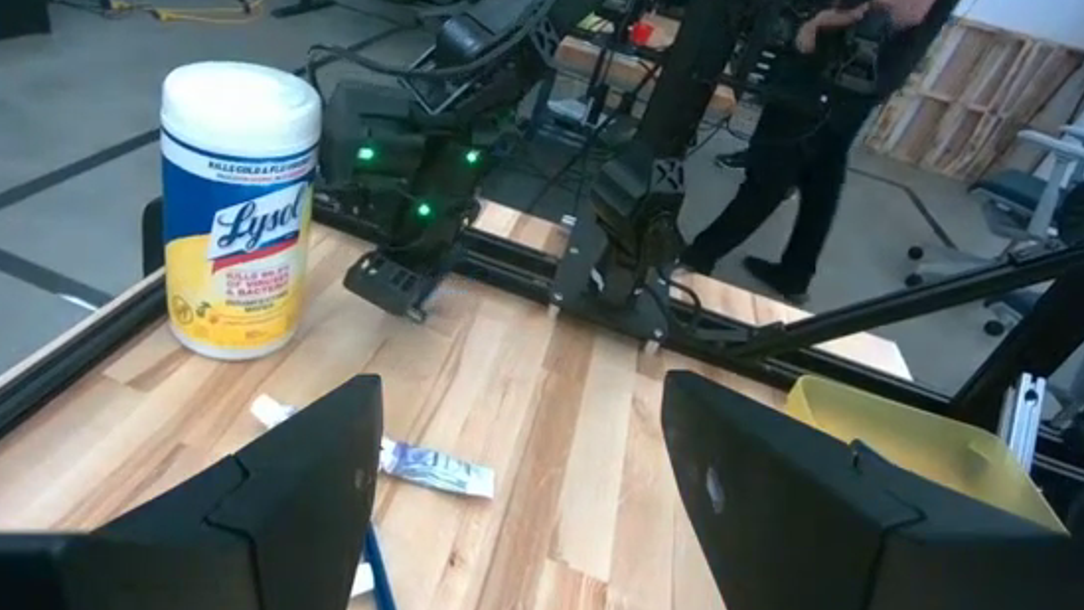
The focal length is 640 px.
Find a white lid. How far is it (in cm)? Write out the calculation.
Location: (241, 111)
Opposite edges: (162, 108), (320, 108)
Apparent size = 320 - 162 = 158 px
Physical size ≈ 10.2 cm
Distance from the camera = focal length * physical size / apparent size = 640 * 10.2 / 158 = 41.3 cm
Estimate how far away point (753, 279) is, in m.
2.66
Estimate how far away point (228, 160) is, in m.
0.42
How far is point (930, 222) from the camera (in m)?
3.75
